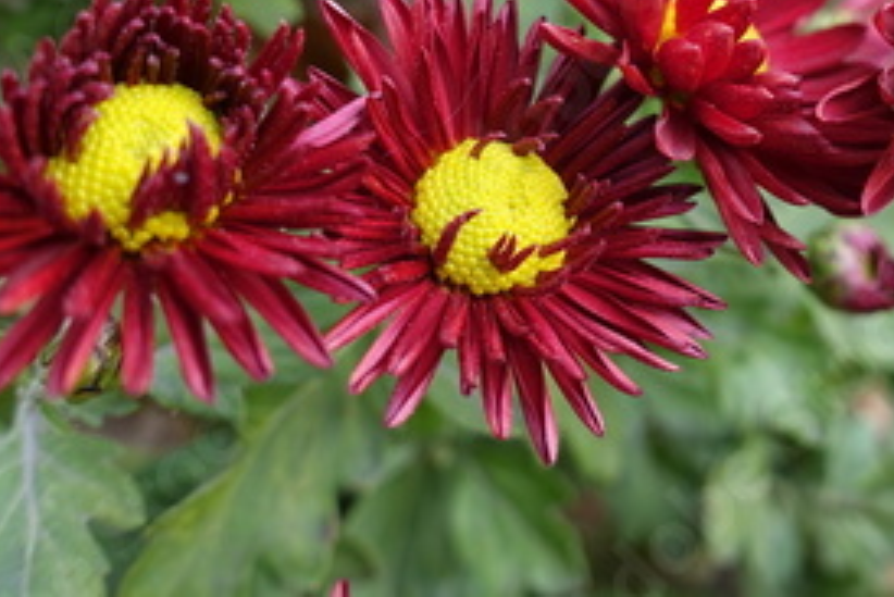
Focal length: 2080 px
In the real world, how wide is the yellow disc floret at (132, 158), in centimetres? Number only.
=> 1.4
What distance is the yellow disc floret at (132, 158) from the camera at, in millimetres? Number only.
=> 182
